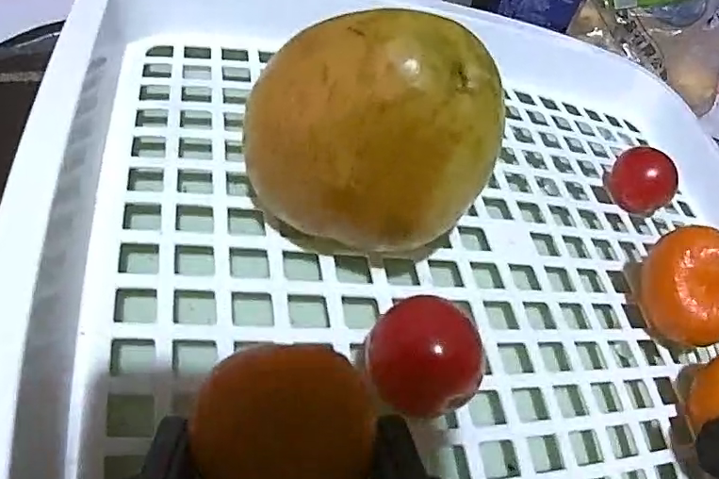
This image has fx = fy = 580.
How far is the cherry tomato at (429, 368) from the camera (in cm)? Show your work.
True span ≈ 2.8 cm
Edge pixels: (397, 303), (450, 409)
Apparent span = √((450 − 397)² + (409 − 303)²) = 119 px
Distance = focal length × true span ÷ apparent span = 580 × 2.8 ÷ 119 = 13.6 cm
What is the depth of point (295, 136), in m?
0.14
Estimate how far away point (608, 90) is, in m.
0.27
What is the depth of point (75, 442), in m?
0.12
